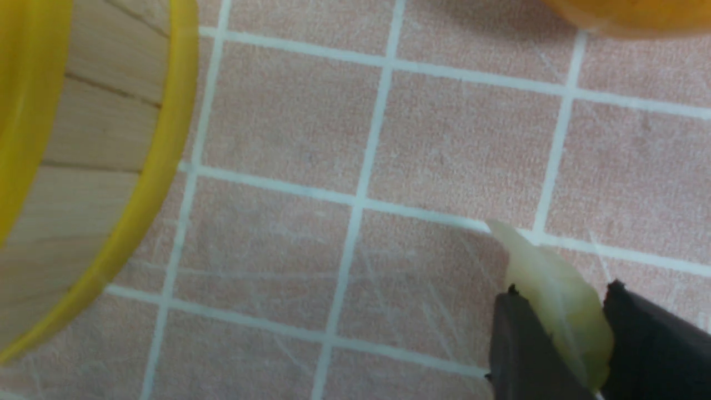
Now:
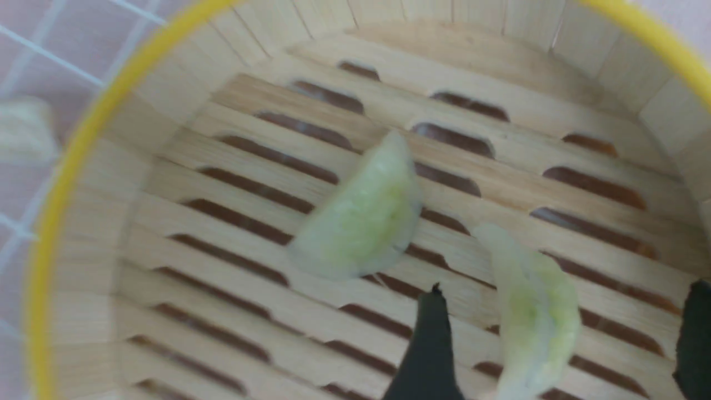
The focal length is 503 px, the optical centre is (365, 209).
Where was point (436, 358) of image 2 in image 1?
on the gripper
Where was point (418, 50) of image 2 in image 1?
out of view
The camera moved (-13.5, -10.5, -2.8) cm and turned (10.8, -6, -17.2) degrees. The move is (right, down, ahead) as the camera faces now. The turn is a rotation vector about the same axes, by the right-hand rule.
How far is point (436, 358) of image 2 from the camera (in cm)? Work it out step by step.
In image 1: it moves with the camera, so can't triangulate
Estimated depth ≈ 9.0 cm
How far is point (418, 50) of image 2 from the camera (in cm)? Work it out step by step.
In image 1: out of view, so can't triangulate
Estimated depth ≈ 18.8 cm
